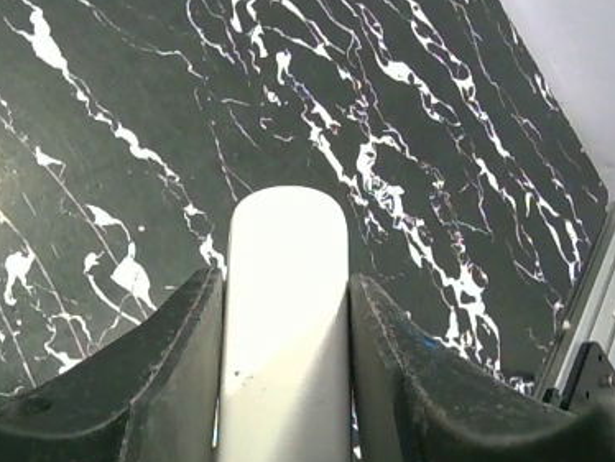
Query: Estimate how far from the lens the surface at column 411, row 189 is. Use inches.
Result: 16.5 in
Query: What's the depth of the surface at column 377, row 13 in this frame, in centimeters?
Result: 43.6 cm
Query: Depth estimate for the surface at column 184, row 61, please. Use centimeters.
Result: 32.3 cm
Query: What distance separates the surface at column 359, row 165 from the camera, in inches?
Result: 15.4 in
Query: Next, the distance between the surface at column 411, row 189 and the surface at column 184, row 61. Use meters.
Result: 0.172 m
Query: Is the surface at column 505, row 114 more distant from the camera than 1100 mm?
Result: no
